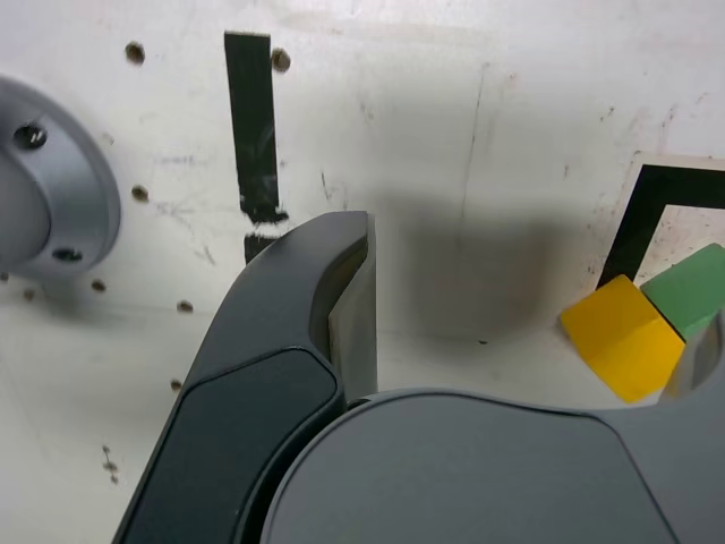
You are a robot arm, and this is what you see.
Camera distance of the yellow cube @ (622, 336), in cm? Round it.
around 21 cm
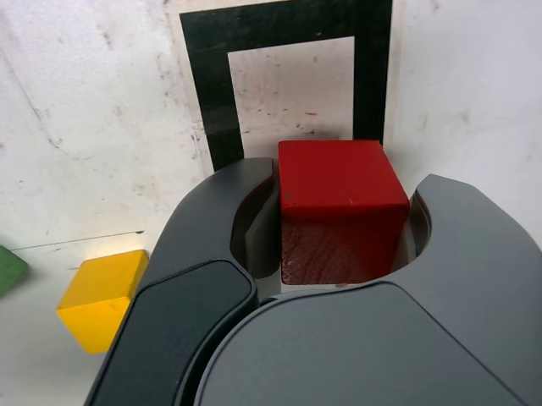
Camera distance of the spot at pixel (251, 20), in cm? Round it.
around 15 cm
